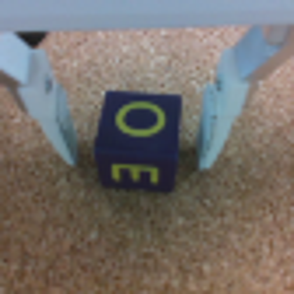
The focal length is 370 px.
The purple block is at a depth of 0.157 m.
The width across the purple block works out to 0.034 m.
